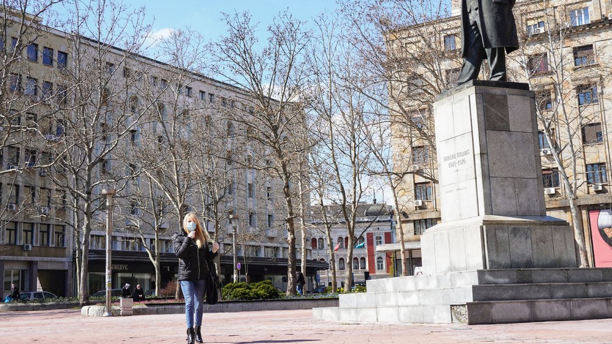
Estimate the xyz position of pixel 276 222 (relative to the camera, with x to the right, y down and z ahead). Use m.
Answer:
(-2.93, 5.07, 66.31)

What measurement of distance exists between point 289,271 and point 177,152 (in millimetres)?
9582

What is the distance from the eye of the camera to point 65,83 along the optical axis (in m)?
32.0

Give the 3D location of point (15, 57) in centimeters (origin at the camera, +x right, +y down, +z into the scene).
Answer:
(-1115, -438, 2552)

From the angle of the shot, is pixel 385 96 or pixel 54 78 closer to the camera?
pixel 385 96

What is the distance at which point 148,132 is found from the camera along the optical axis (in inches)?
1654

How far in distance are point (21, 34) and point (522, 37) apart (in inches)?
786

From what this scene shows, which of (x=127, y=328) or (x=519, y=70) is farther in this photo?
(x=519, y=70)

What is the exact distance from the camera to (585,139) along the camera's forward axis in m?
42.0

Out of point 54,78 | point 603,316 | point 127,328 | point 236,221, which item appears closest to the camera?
point 603,316

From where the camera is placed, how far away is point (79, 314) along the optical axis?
84.9 feet

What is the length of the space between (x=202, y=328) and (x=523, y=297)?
6.14m

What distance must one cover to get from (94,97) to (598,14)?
106 ft

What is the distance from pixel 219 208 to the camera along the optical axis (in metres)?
66.3

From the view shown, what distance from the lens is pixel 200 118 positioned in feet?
120

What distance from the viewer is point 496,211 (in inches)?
464

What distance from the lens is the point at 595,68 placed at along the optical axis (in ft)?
134

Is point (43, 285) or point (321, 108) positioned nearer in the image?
point (321, 108)

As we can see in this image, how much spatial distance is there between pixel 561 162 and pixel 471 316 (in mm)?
20348

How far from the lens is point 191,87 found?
61686mm

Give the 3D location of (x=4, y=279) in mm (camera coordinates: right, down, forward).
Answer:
(-20995, 7525, 46310)

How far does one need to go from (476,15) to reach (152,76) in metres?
31.5

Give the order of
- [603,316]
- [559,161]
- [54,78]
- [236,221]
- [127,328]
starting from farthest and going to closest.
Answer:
[54,78] → [236,221] → [559,161] → [127,328] → [603,316]
